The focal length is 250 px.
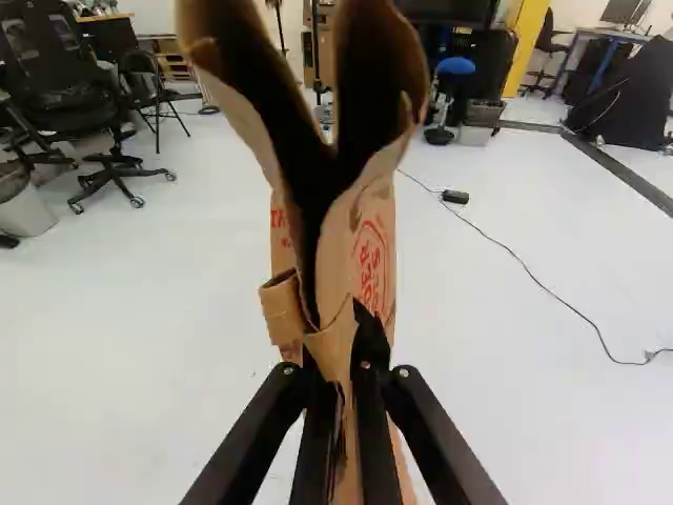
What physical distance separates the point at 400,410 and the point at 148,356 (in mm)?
1276

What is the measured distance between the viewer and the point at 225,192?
1.990m

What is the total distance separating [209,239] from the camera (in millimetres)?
1569

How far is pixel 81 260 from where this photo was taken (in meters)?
1.430

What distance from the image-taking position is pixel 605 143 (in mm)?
2764

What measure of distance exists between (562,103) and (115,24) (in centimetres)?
608.7

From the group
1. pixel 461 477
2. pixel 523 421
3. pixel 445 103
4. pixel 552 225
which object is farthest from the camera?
pixel 445 103

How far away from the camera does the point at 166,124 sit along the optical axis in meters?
3.279

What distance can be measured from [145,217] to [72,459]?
1.474 metres

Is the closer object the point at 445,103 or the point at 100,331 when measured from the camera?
the point at 100,331

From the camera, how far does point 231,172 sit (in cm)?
225.2

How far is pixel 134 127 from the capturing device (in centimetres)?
308.9

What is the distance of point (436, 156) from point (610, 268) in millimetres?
1648

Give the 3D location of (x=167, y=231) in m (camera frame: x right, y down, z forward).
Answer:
(-1.171, -0.209, 1.624)

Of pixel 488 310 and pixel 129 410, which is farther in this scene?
pixel 488 310

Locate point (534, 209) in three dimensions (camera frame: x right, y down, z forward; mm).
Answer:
(1360, -392, 1797)

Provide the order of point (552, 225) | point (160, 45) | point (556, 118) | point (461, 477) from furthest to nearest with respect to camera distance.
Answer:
point (160, 45) → point (556, 118) → point (552, 225) → point (461, 477)

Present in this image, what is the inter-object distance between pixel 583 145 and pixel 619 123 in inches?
15.42

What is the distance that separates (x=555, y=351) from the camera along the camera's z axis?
3.415ft

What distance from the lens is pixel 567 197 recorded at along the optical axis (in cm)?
192.0

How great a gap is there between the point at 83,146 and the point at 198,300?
140.5 centimetres

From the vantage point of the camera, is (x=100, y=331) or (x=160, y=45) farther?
(x=160, y=45)

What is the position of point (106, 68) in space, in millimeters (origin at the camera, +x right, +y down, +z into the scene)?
(-1446, -1174, 1434)
